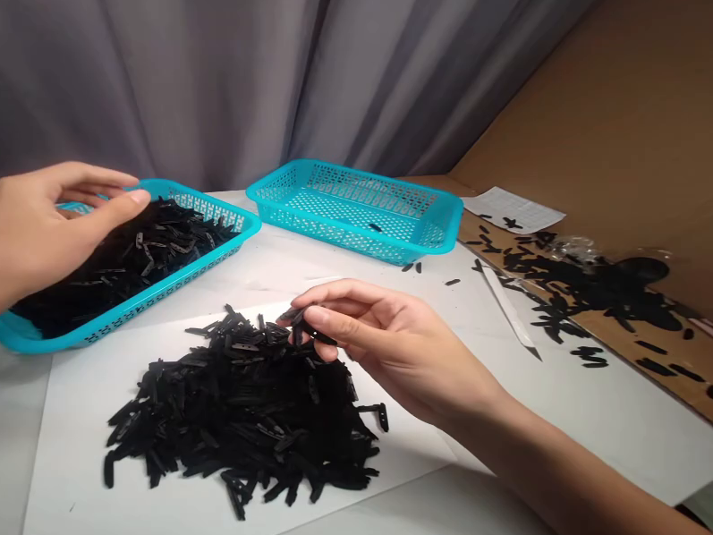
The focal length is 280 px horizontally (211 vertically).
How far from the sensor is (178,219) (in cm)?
30.3

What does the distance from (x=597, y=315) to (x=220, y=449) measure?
460 mm

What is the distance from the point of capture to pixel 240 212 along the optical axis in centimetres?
31.9

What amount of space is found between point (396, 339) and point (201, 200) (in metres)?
0.33

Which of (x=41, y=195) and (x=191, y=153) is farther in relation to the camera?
(x=191, y=153)

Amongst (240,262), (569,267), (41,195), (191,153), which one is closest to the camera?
(41,195)

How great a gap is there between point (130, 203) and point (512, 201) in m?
0.63

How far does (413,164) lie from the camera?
0.64 metres

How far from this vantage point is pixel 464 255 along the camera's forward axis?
48.4 centimetres

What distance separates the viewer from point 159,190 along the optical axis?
33.0cm

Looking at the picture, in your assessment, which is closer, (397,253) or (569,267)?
(397,253)

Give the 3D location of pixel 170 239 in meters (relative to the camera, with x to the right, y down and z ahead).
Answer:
(-0.196, -0.042, 0.258)

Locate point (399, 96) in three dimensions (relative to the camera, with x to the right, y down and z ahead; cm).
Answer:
(5.4, -33.3, 45.8)

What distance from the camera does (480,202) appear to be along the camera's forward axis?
0.63 metres

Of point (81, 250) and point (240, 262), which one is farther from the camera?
point (240, 262)

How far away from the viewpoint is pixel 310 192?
51.2 cm

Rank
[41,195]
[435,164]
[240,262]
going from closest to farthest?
[41,195] < [240,262] < [435,164]

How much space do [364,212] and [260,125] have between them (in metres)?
0.24

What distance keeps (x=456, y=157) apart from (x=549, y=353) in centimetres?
52.1

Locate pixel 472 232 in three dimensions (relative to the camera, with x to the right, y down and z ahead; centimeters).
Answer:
(17.0, -7.2, 52.9)

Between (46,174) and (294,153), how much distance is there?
1.277 feet

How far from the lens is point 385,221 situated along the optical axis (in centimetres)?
49.8

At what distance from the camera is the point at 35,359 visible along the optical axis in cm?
16.9
